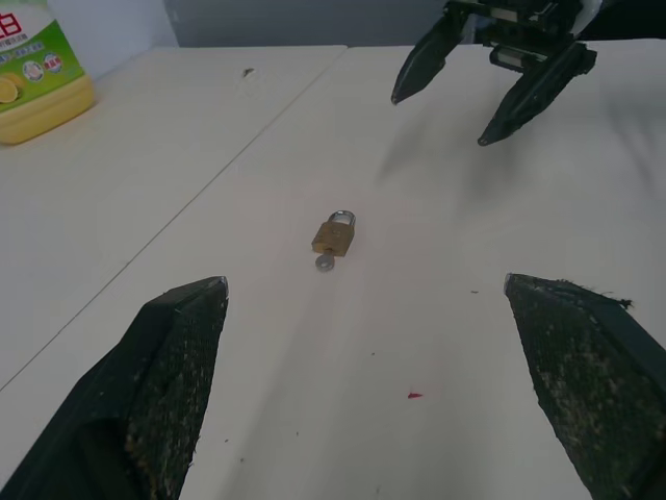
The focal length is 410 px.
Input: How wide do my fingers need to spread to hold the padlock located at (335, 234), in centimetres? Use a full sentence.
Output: The real width of the padlock located at (335, 234) is roughly 2.4 centimetres.
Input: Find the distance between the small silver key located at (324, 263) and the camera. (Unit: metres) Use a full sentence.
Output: The range from the camera to the small silver key located at (324, 263) is 0.268 metres.
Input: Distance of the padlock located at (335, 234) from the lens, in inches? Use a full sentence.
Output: Relative to the camera, the padlock located at (335, 234) sits at a depth of 10.9 inches.
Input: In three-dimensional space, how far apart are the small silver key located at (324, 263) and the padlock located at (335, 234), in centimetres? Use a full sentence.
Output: The direct distance between the small silver key located at (324, 263) and the padlock located at (335, 234) works out to 2.2 centimetres.
